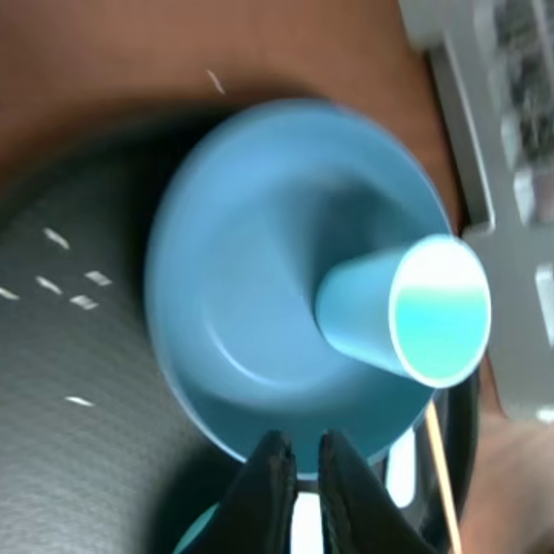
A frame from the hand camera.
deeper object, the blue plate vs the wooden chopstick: The wooden chopstick
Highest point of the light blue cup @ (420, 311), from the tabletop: 90 millimetres
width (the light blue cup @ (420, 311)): 99 millimetres
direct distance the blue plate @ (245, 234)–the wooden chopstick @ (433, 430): 197 millimetres
